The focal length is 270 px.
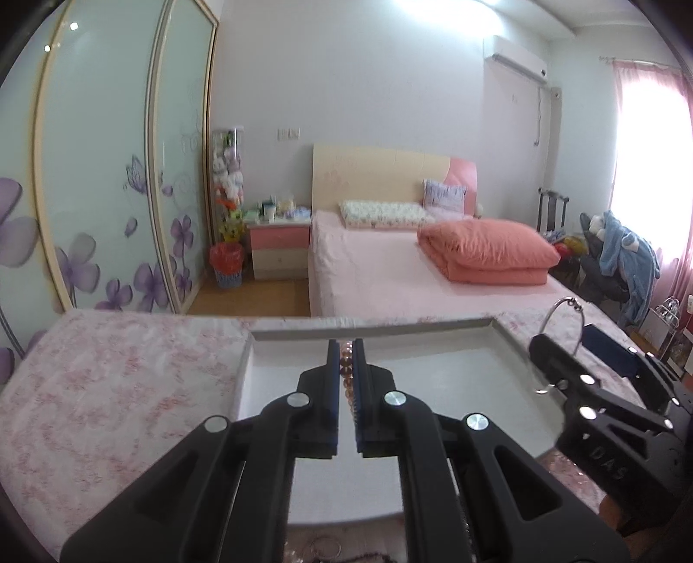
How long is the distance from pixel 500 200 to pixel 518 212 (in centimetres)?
32.8

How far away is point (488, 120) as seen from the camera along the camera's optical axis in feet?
6.345

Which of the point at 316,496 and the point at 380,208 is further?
the point at 380,208

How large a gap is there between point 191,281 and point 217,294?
0.708 feet

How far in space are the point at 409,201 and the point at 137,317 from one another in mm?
2143

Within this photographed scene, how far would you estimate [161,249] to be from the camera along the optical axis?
4.069 ft

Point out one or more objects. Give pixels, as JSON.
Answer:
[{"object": "bead bracelet", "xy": [345, 368]}]

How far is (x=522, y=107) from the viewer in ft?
6.128

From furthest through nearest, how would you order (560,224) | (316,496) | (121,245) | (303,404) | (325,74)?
(560,224), (325,74), (121,245), (316,496), (303,404)

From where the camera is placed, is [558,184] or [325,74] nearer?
[325,74]

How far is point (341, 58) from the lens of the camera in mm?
1578

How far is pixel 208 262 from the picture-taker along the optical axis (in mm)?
1986

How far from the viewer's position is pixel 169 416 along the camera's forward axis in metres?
0.197

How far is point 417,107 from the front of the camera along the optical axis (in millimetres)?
1844

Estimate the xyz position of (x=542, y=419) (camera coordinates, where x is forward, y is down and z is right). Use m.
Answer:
(0.205, 0.151, 0.218)

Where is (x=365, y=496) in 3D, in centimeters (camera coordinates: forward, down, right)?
(15.6, 16.5, 1.5)

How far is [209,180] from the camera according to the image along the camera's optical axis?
1830mm

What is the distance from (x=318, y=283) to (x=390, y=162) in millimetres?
1323
